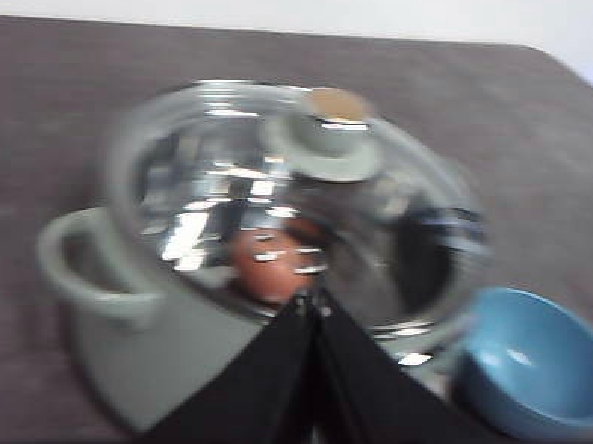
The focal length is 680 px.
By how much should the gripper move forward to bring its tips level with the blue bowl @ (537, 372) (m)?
0.315 m.
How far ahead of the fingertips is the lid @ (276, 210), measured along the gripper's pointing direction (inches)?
13.9 in.
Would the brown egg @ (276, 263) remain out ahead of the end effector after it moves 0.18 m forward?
Yes.
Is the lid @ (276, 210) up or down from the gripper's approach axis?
Down.
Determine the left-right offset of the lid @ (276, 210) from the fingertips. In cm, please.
Left: 2.7 cm.
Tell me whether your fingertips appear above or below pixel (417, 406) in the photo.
Above.
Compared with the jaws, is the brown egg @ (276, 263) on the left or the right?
Left.
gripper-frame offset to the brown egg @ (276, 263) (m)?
Left: 0.023 m, then down: 0.136 m, then forward: 0.276 m.
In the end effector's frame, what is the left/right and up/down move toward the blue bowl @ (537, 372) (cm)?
Right: 16.8 cm, then down: 24.8 cm.
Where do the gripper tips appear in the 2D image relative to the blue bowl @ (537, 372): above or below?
Above.
